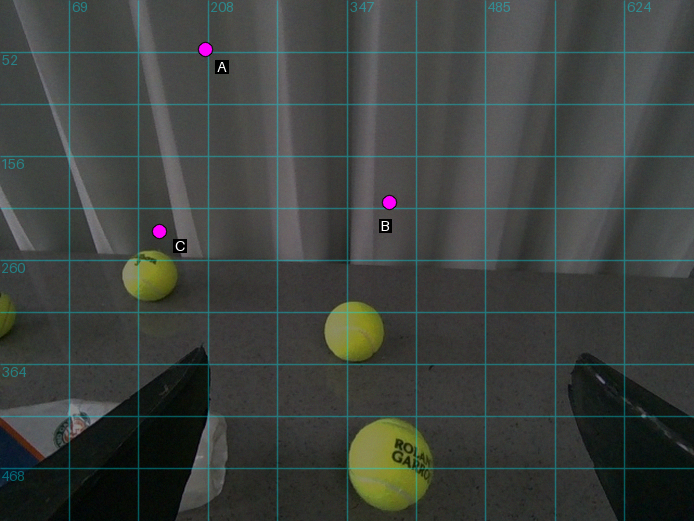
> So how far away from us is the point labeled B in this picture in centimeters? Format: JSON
{"estimate_cm": 64.5}
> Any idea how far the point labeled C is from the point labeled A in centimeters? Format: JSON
{"estimate_cm": 31.6}
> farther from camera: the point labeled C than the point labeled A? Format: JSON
{"estimate": true}
